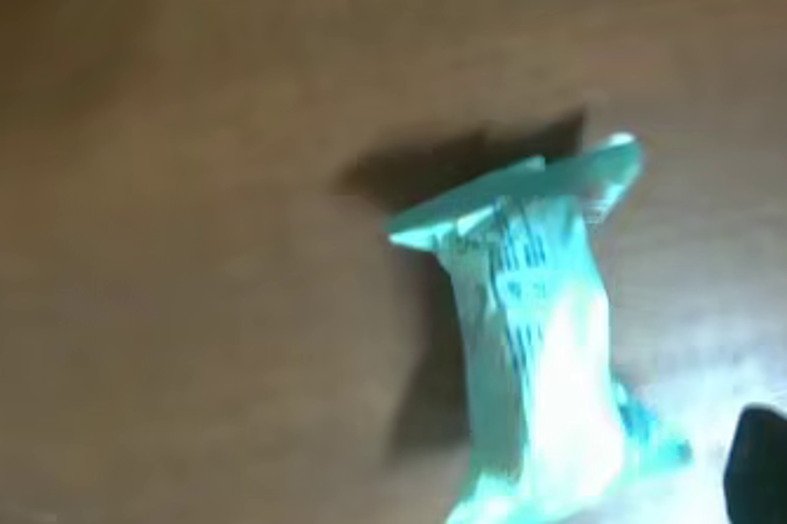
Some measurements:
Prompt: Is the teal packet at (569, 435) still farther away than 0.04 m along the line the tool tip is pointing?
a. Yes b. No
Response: a.

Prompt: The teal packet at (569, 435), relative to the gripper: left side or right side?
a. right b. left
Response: a.

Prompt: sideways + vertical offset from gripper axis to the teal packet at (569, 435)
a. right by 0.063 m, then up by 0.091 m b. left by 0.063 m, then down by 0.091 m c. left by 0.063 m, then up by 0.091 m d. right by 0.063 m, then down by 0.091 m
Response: d.

